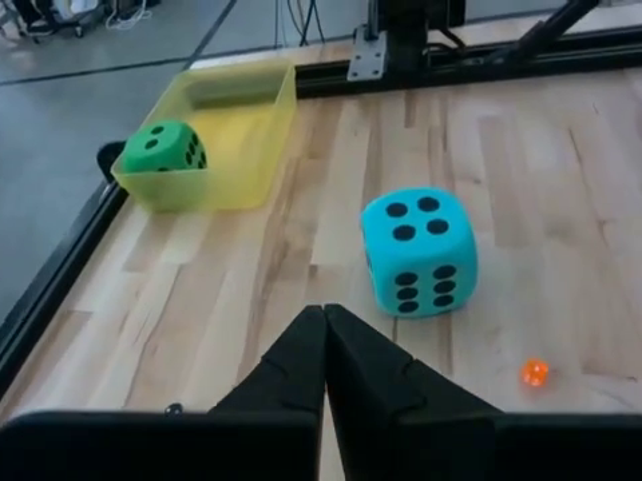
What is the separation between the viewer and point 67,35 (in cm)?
406.7

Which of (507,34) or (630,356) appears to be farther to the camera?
(507,34)

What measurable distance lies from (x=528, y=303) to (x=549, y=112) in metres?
0.284

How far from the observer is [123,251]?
0.492 m

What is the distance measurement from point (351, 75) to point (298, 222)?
0.281 meters

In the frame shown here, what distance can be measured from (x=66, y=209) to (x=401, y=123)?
2129 mm

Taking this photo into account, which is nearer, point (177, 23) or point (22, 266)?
point (22, 266)

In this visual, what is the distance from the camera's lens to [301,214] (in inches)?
19.22

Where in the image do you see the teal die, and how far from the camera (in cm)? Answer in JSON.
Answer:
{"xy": [417, 251], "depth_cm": 32.5}

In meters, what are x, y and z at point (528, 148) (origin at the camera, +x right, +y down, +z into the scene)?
(0.229, -0.102, 0.500)

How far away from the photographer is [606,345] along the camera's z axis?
33.7cm

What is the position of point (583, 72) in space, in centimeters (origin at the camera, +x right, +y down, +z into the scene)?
(33.5, -21.6, 58.4)

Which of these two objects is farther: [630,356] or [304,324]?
[630,356]

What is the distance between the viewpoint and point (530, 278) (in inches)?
15.20

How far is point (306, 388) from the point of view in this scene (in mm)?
64

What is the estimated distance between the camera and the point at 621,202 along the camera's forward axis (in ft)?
1.408

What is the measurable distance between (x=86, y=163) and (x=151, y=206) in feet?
7.455

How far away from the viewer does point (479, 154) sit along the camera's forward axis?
1.671ft
